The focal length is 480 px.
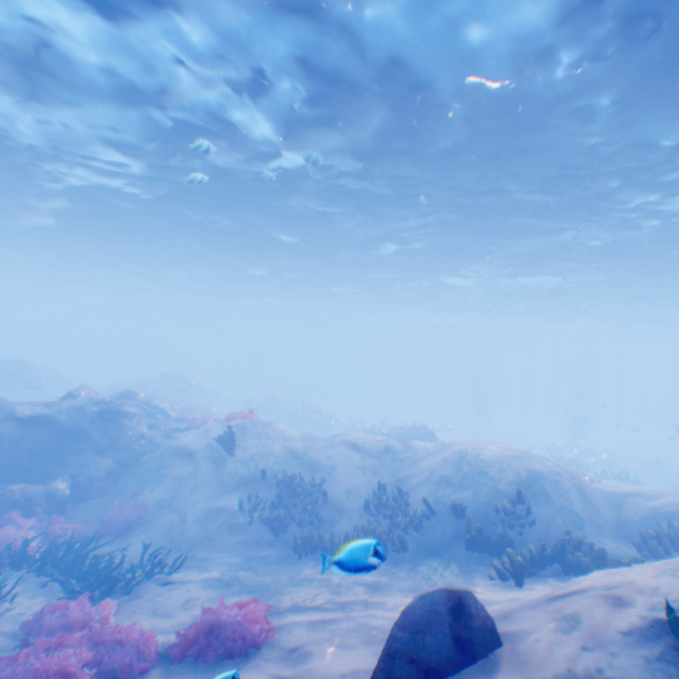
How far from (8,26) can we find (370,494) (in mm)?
14717

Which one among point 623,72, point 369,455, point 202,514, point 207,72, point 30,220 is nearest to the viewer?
point 623,72

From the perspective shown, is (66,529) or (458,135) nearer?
(66,529)

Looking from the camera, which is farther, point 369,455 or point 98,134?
point 98,134

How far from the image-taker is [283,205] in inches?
891

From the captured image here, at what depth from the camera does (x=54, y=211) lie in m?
26.9

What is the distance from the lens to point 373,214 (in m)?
22.7

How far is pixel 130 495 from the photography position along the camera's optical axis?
50.6ft

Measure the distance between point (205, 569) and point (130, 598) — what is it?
1.94m

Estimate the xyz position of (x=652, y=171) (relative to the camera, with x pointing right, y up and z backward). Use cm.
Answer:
(1064, 562, -1587)

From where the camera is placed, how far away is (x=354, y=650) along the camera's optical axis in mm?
6115

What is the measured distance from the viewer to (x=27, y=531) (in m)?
12.2

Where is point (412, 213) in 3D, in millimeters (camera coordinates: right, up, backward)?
(3416, 5688, -22019)

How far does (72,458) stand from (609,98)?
18.9m

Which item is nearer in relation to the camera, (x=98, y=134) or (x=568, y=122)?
(x=568, y=122)

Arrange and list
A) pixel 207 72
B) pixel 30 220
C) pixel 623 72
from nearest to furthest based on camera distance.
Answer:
pixel 623 72
pixel 207 72
pixel 30 220

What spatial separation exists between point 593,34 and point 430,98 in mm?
4119

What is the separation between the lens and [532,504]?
11.9m

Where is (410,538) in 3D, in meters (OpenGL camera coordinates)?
(1.87, -5.16, -11.85)

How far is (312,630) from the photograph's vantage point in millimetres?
7078

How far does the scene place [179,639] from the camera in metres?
7.27

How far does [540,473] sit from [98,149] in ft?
61.4

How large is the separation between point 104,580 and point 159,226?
2150 centimetres
